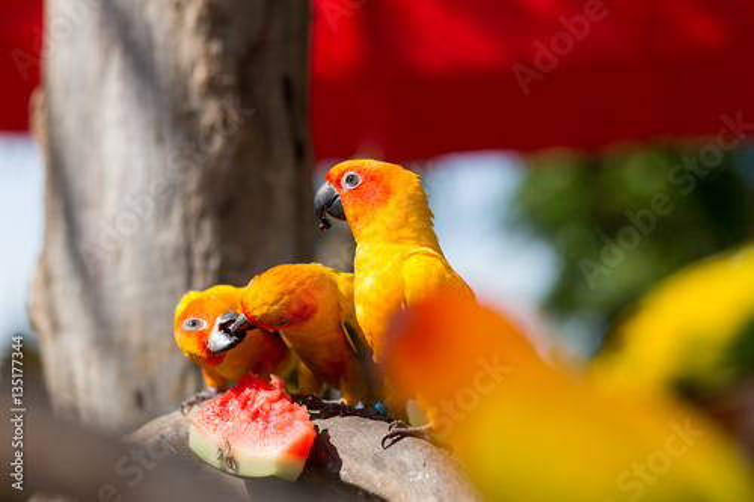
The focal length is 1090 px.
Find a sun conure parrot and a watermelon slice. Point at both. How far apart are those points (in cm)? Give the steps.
Sun conure parrot: pixel (388, 244), depth ≈ 67.4 cm
Watermelon slice: pixel (254, 430), depth ≈ 65.4 cm
Offset across the image ≈ 13.7 cm
Depth offset = 67.4 − 65.4 = 2.0 cm
Total distance = √(offset across the image² + depth offset²) = √(13.7² + 2.0²) = 13.8 cm
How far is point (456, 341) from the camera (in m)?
0.564
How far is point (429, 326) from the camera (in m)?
0.579
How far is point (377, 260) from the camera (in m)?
0.668
